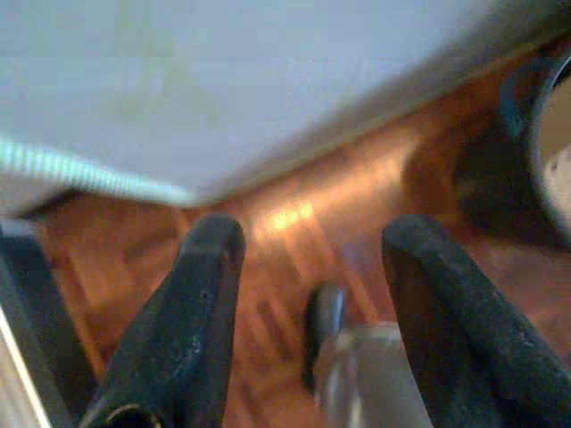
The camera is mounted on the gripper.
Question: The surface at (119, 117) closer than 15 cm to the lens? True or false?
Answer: False

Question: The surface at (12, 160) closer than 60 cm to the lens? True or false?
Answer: True

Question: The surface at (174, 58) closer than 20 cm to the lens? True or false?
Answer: False

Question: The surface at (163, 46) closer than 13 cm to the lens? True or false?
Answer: False

